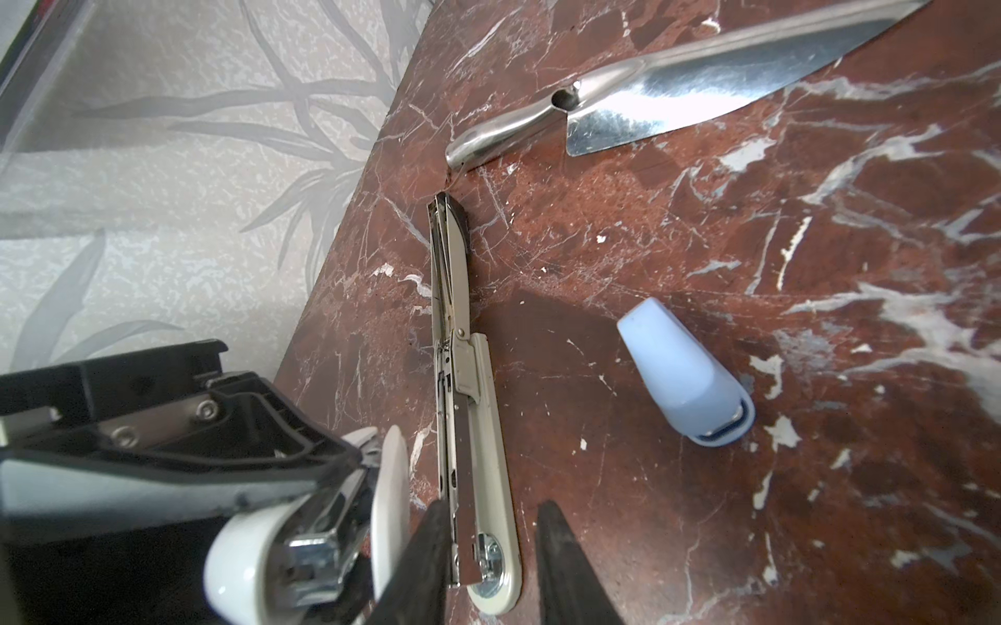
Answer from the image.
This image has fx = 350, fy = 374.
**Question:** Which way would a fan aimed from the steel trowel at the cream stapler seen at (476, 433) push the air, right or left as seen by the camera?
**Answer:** left

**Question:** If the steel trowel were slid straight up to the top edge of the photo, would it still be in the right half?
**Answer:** yes

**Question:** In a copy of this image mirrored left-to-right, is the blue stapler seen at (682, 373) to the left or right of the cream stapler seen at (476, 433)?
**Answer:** left

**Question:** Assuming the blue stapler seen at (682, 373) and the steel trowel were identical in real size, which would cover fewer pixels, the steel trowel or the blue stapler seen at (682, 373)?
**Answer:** the steel trowel

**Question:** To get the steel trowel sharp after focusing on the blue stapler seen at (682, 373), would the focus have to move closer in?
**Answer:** no

